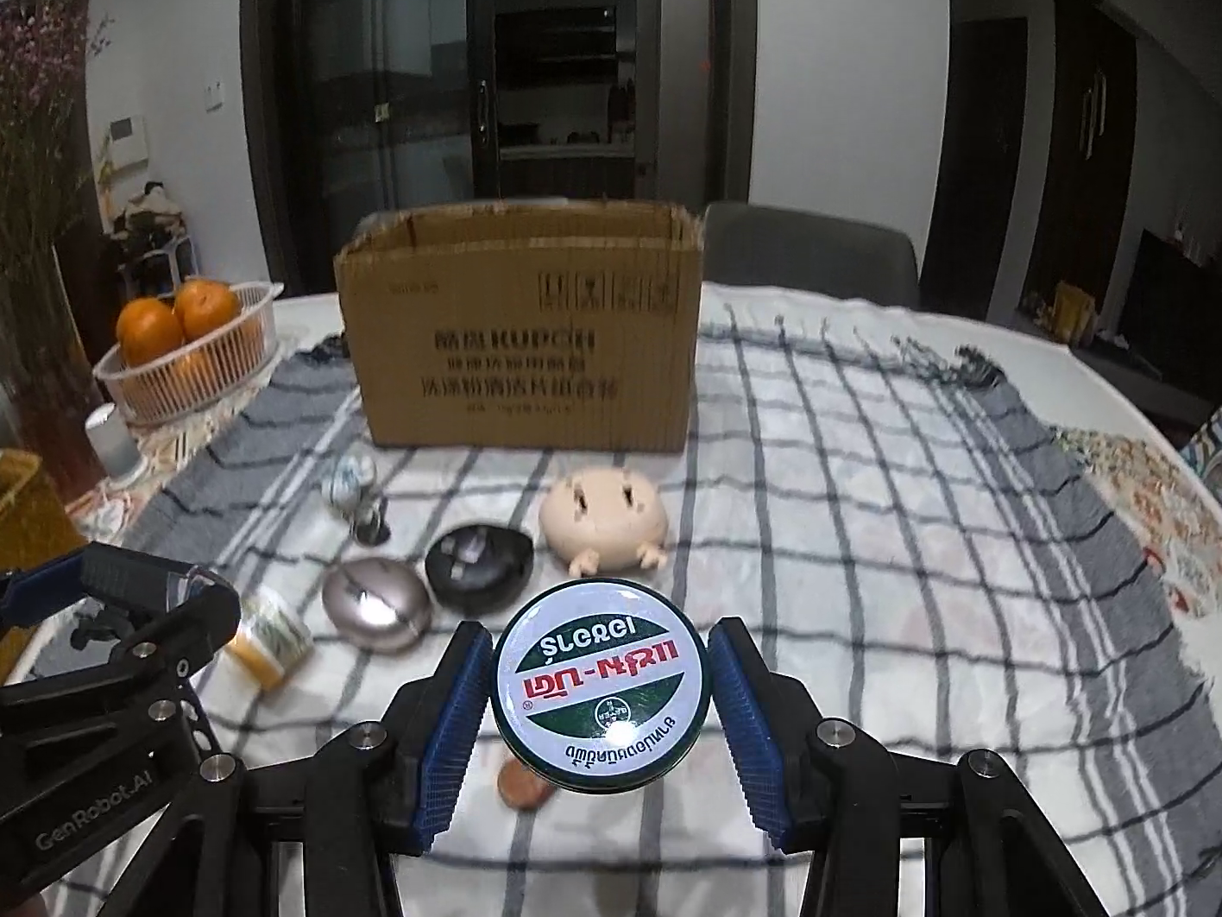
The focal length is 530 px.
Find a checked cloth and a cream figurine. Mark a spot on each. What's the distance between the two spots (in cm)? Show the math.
Checked cloth: at (909, 546), depth ≈ 29.9 cm
Cream figurine: at (601, 518), depth ≈ 27.2 cm
Difference in the image plane ≈ 19.9 cm
Depth difference = 29.9 − 27.2 = 2.7 cm
Total distance = √(difference in the image plane² + depth difference²) = √(19.9² + 2.7²) = 20.1 cm
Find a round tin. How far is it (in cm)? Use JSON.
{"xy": [597, 674], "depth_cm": 10.8}
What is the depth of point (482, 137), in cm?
128.2
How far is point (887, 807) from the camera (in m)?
0.06
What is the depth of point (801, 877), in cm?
16.0
